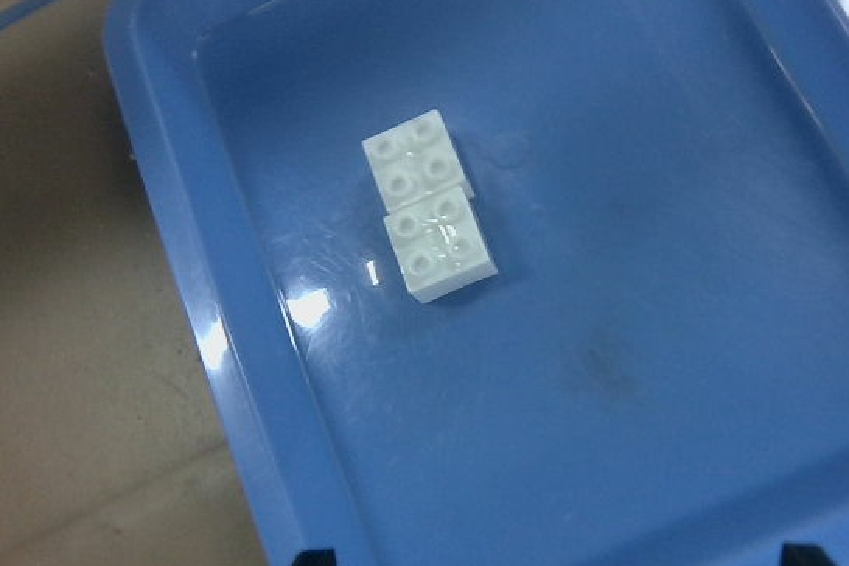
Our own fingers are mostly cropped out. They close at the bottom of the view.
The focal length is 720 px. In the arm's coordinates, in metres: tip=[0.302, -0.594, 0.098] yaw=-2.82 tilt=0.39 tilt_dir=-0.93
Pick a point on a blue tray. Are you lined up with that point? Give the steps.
Blue tray: at (723, 355)
Spot straight below the gripper: (575, 536)
Offset right in the image ~ 0.057 m
Offset up in the image ~ 0.062 m
Image right, in the arm's axes = (cos(yaw), sin(yaw)) = (cos(-2.82), sin(-2.82)) = (-0.949, -0.316)
Image up, in the arm's axes = (-sin(yaw), cos(yaw)) = (0.316, -0.949)
Move = offset right * image right + offset up * image up = 0.057 * (-0.949, -0.316) + 0.062 * (0.316, -0.949) = (-0.035, -0.077) m
Goal = tip + move = (0.302, -0.594) + (-0.035, -0.077) = (0.267, -0.671) m
Distance to move = sqrt((-0.035)**2 + (-0.077)**2) = 0.085 m
Lined up (within 0.02 m)? 0.085 >= 0.02, so no
